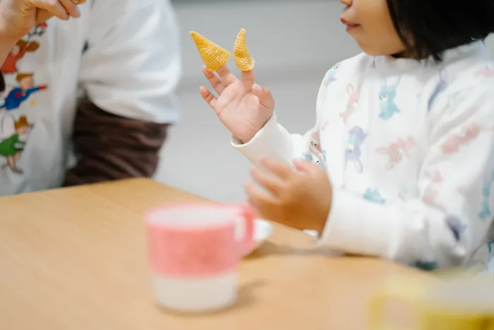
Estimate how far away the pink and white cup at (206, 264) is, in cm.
78.4
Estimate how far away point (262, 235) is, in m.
0.961
